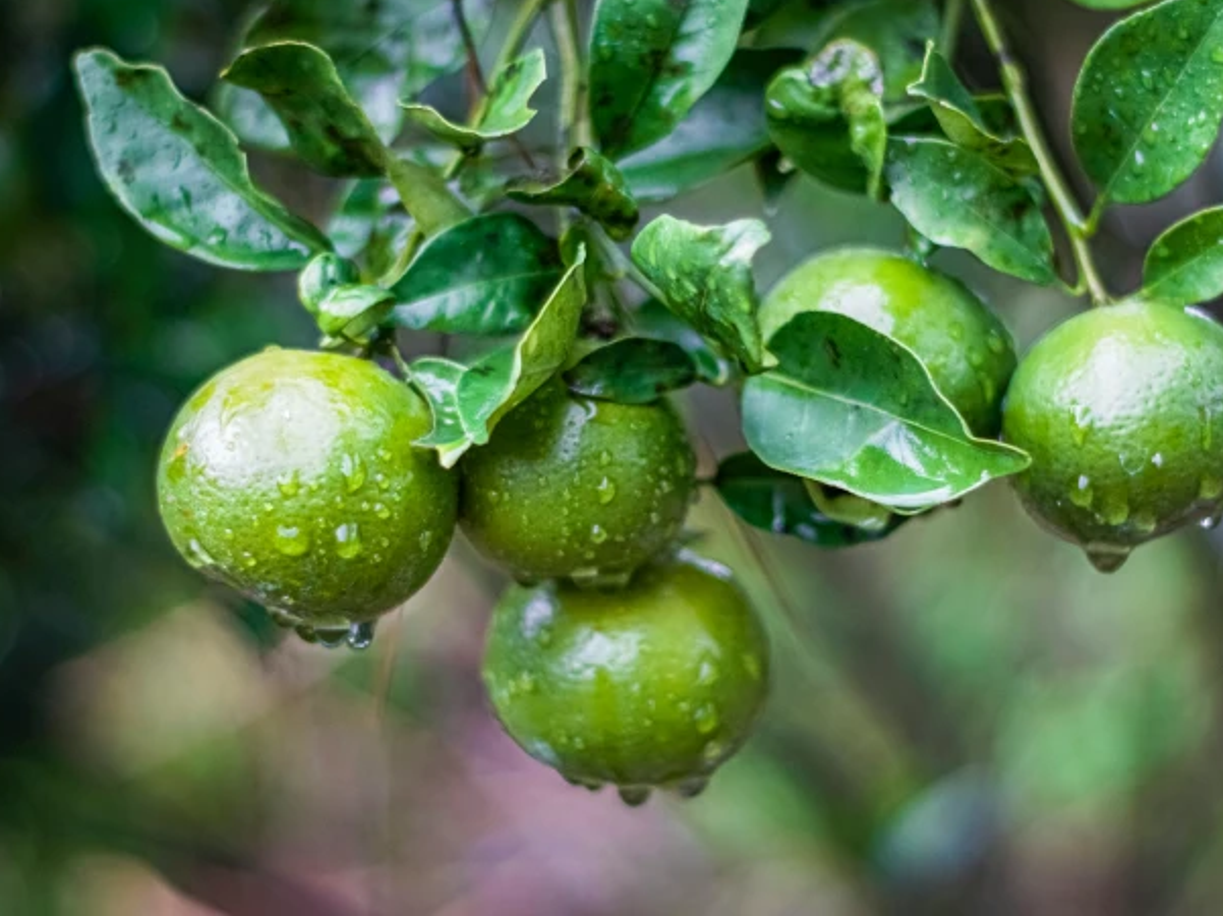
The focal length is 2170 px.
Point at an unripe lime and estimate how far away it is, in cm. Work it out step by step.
Location: (308, 489)
Edges: (186, 404), (430, 575)
Size in pixels = √((430 − 186)² + (575 − 404)²) = 298 px
Real size ≈ 5.0 cm
Distance from the camera = focal length × real size ÷ size in pixels = 2170 × 5.0 ÷ 298 = 36.4 cm
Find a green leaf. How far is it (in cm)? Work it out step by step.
Location: (863, 418)
Edges: (768, 371), (1018, 471)
Size in pixels = √((1018 − 768)² + (471 − 371)²) = 269 px
Real size ≈ 4.5 cm
Distance from the camera = focal length × real size ÷ size in pixels = 2170 × 4.5 ÷ 269 = 36.3 cm
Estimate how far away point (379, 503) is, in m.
0.359
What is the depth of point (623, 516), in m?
0.377
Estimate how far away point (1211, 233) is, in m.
0.383
